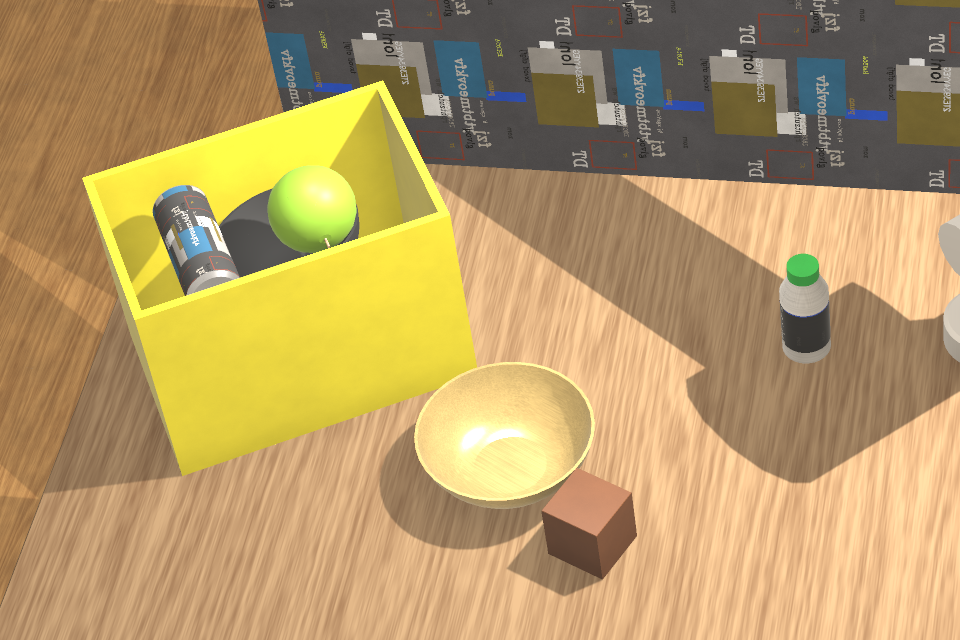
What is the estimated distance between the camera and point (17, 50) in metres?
4.516

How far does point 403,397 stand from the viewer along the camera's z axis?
273.1cm

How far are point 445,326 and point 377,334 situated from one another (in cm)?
6.8

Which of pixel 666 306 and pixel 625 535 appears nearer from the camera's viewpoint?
pixel 625 535

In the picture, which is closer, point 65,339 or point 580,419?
point 580,419

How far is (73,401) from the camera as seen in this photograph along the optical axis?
398.9cm

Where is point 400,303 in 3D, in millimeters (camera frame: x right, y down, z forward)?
(-74, -15, 2642)

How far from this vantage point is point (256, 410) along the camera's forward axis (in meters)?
2.675

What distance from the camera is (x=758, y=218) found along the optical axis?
9.327 feet

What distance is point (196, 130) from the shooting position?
14.236 ft

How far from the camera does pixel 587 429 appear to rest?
103.46 inches

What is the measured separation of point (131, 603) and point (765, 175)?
108.0cm

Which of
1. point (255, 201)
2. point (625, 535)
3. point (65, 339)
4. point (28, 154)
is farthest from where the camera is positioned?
point (28, 154)

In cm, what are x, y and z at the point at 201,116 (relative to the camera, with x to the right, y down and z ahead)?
(-42.6, -31.2, 435.9)

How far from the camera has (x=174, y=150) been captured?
2686 millimetres

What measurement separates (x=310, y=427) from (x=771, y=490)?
1.462 feet

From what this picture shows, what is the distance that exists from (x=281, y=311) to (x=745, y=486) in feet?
1.491
